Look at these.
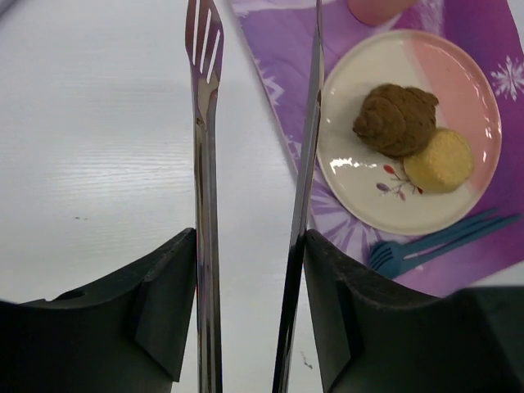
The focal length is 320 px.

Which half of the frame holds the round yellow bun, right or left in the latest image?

Right

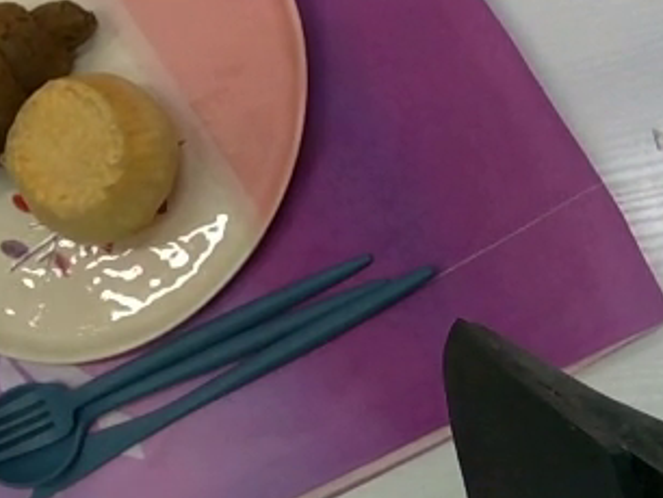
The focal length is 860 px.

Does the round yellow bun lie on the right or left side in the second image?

Left

